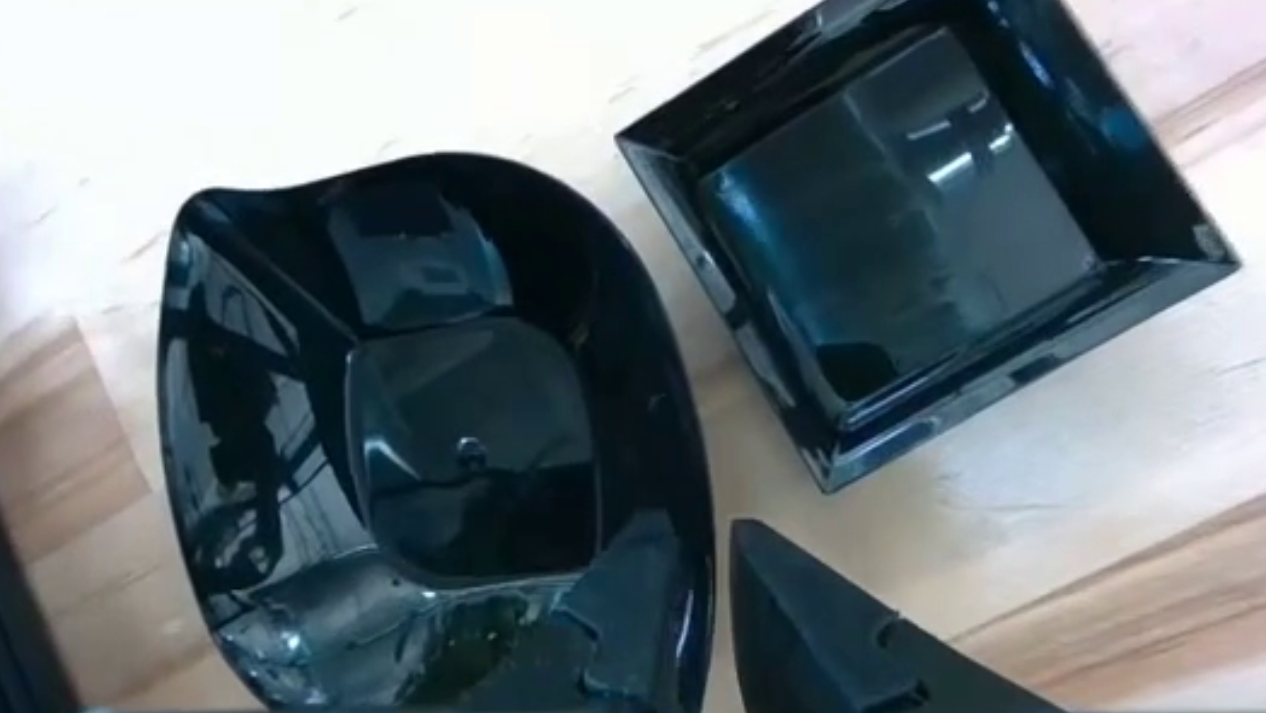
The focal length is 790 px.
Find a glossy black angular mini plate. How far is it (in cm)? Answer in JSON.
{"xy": [936, 221], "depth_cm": 12.1}
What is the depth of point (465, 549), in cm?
13.4
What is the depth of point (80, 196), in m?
0.16
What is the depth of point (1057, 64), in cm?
10.9
